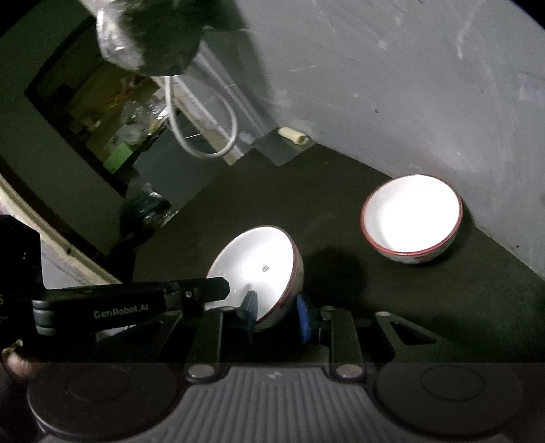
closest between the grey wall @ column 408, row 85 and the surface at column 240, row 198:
the grey wall @ column 408, row 85
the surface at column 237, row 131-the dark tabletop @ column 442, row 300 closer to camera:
the dark tabletop @ column 442, row 300
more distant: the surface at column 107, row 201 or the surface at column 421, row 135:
the surface at column 107, row 201
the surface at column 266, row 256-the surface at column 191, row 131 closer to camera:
the surface at column 266, row 256
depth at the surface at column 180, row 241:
46.8 cm
